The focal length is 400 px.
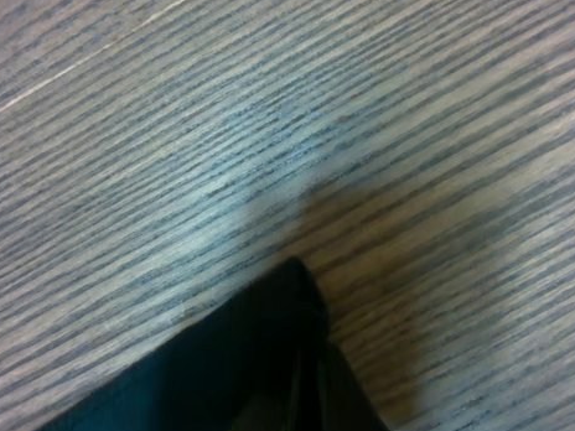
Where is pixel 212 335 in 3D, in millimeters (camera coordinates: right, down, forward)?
(-19, 30, 103)

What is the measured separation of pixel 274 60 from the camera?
0.337 feet

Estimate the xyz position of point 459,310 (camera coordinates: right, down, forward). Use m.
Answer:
(0.042, 0.023, 0.096)

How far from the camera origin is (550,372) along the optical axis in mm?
93

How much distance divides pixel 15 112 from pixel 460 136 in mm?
117

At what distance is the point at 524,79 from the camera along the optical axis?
9.5 cm

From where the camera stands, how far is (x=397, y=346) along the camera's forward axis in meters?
0.10

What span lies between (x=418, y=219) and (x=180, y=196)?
0.06 metres

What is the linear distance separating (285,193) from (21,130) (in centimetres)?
7.3

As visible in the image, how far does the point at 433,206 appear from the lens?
0.318 ft

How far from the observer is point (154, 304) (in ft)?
0.34

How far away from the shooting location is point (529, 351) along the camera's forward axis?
0.307 ft

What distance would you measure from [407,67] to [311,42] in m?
0.03

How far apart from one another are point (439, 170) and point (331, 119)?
0.03m

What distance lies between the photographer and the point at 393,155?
0.10 metres

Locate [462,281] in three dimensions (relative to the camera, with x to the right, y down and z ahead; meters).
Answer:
(0.043, 0.016, 0.096)

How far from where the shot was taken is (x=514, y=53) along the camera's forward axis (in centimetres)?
9.6

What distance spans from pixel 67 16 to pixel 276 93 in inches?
2.39
